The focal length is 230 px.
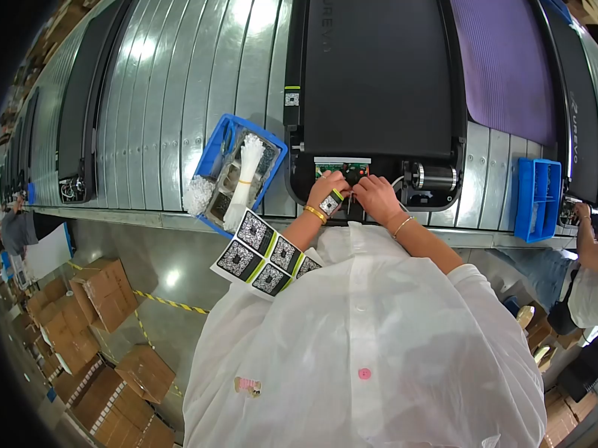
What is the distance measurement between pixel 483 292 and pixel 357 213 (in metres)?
0.433

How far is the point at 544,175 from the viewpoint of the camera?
44.0cm

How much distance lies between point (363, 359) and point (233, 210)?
479mm

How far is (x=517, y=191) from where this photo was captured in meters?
0.535

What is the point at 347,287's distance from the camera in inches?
11.72

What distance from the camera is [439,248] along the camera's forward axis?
36.9 centimetres

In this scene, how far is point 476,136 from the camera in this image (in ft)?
1.708

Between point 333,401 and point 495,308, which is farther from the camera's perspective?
point 495,308

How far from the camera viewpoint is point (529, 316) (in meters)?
1.132

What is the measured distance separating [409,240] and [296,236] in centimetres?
22.9

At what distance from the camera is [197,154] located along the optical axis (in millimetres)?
673

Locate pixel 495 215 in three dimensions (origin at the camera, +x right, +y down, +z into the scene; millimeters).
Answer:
(662, -31, 575)

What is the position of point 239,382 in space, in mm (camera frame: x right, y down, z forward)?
(-62, 146, 174)

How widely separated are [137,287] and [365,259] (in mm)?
2454

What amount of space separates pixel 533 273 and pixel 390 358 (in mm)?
1014

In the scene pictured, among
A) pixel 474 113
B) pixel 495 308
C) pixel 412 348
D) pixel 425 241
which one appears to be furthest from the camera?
pixel 474 113

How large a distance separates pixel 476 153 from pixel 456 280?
495 millimetres

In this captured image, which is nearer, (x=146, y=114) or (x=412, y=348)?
(x=412, y=348)

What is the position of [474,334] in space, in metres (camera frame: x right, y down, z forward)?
(0.173, 0.115, 0.163)

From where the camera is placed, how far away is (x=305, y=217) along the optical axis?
0.499m

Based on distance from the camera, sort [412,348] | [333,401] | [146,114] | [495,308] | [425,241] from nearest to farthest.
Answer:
1. [333,401]
2. [412,348]
3. [495,308]
4. [425,241]
5. [146,114]

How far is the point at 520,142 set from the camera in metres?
0.483

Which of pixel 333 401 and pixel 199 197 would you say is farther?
pixel 199 197
